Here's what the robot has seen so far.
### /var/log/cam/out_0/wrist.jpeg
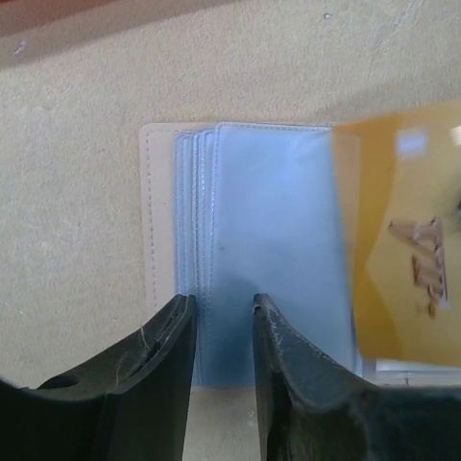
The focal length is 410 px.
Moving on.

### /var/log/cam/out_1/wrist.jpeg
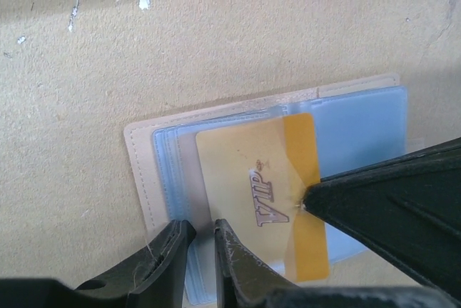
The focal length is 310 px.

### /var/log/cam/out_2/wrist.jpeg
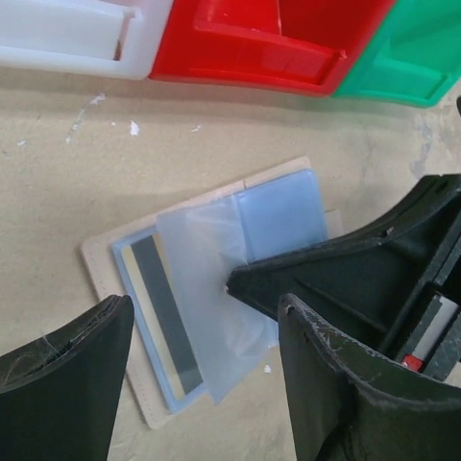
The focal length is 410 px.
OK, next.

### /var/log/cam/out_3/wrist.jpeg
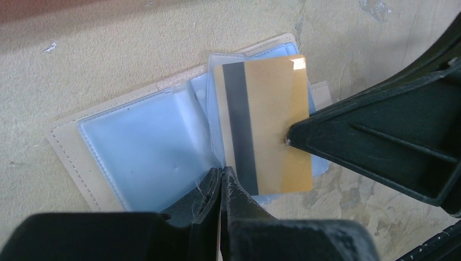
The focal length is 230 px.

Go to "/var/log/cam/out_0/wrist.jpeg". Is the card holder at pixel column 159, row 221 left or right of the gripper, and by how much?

25 mm to the left or so.

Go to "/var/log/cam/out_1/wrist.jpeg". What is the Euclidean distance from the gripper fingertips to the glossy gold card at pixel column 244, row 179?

The fingertips are 31 mm from the glossy gold card at pixel column 244, row 179.

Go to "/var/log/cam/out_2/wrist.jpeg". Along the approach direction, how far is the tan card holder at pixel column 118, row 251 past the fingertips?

48 mm ahead.

